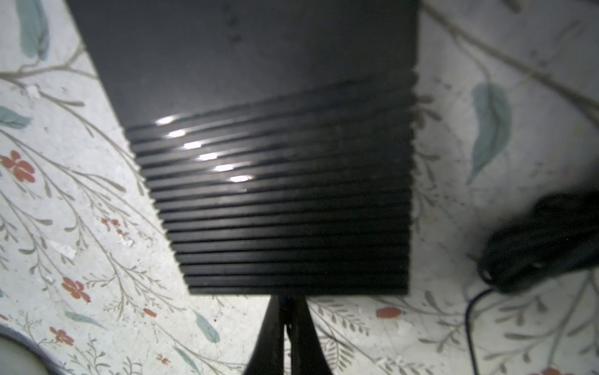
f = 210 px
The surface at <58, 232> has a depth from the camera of eleven centimetres.
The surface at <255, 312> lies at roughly eleven centimetres from the camera.
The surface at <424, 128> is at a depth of six centimetres.
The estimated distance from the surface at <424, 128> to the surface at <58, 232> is seventeen centimetres.
